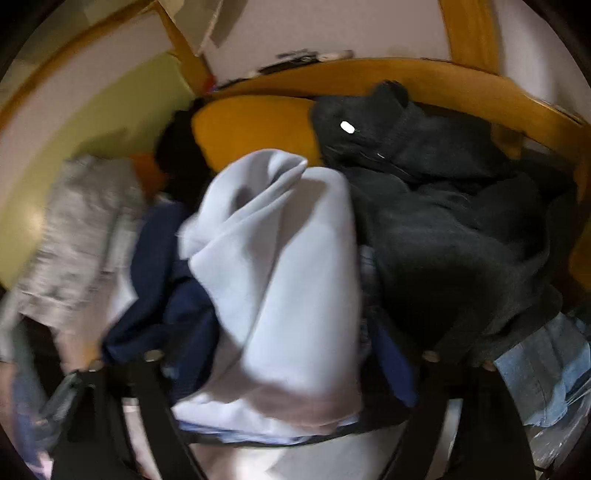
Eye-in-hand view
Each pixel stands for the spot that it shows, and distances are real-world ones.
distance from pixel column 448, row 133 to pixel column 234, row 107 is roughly 43.0 cm
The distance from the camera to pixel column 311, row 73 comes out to 34.1 cm.
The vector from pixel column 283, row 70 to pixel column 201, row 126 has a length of 29.2 cm.
